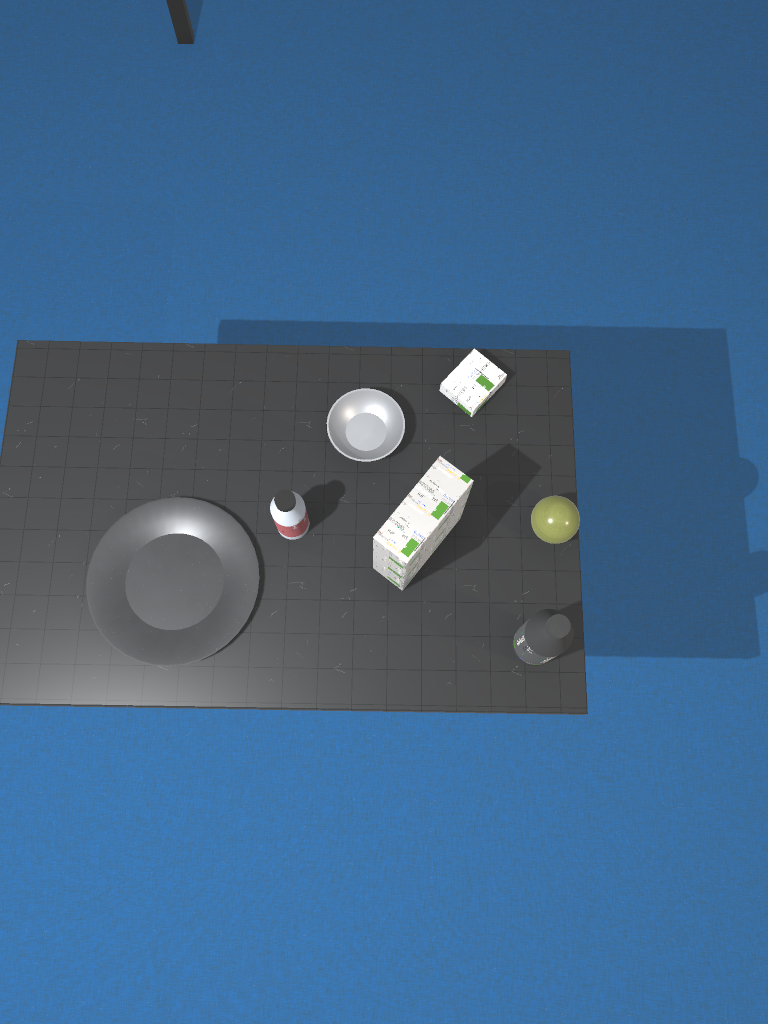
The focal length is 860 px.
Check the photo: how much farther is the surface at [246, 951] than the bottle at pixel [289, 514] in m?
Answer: about 0.79 m
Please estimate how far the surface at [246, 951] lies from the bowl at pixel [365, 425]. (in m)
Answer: about 1.37 m
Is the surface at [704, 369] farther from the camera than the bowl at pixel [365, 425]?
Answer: yes
